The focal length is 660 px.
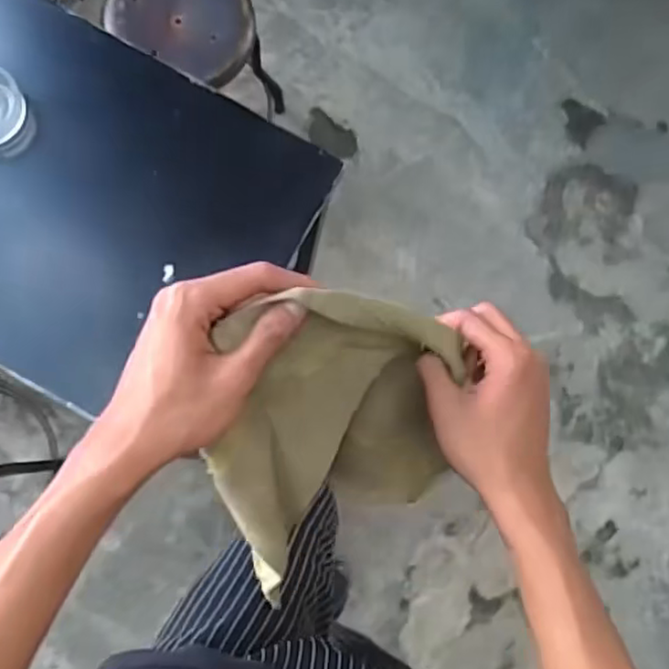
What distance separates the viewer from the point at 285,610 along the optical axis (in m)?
0.563

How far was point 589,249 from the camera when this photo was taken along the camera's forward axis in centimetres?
147.2

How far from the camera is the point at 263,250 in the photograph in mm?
956

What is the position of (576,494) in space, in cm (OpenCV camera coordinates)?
(51.4, 34.1, 139.4)

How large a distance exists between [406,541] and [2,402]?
0.889m

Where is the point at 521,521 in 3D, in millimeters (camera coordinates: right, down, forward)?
(112, 112, 392)

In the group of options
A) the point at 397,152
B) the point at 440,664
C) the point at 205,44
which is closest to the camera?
the point at 205,44

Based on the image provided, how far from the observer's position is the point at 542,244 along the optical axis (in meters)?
1.491

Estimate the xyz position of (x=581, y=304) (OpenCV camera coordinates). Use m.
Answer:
(0.541, -0.065, 1.435)

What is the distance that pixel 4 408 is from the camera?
135.9cm

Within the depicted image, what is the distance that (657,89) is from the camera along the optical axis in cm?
154.2

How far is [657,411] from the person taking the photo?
1.411 meters

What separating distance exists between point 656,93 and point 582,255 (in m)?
0.441

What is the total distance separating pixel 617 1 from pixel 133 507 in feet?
5.226

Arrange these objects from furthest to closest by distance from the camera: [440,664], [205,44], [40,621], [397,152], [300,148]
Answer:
[397,152] > [440,664] > [205,44] > [300,148] > [40,621]

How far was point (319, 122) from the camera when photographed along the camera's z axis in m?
1.484

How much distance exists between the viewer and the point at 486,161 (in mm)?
1474

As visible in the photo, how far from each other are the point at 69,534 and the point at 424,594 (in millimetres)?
1155

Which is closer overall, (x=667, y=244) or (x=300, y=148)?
(x=300, y=148)

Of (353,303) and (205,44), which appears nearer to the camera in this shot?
(353,303)

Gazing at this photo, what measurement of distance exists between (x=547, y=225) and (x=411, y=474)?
3.516 ft

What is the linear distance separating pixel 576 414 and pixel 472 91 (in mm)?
750

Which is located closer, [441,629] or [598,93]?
[441,629]
